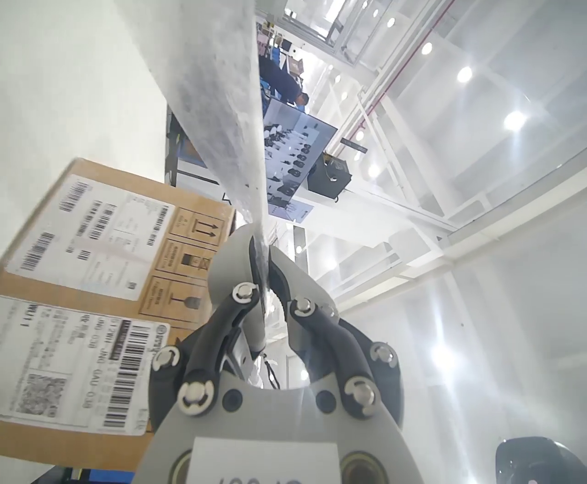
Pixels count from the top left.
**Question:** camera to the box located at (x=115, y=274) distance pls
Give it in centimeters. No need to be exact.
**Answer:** 17 cm or so.

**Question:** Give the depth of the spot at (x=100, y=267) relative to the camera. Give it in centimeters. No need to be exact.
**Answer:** Roughly 17 cm from the viewpoint.

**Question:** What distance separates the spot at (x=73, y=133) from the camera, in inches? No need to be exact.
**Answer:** About 7 in.

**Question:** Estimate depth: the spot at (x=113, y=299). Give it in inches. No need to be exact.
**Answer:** It's about 7 in away.

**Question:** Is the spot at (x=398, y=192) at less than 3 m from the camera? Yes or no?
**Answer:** No

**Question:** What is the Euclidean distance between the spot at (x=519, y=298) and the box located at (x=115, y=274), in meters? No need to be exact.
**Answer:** They're about 4.99 m apart.

